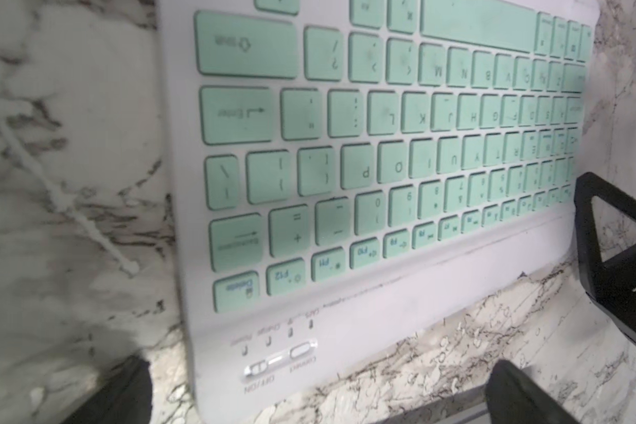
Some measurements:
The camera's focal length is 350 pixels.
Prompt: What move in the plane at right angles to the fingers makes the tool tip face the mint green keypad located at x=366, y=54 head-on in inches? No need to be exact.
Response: 1 to the right and 3 up

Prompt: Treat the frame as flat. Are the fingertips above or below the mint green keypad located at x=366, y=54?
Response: below

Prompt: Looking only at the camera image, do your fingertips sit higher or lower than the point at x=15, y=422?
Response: higher

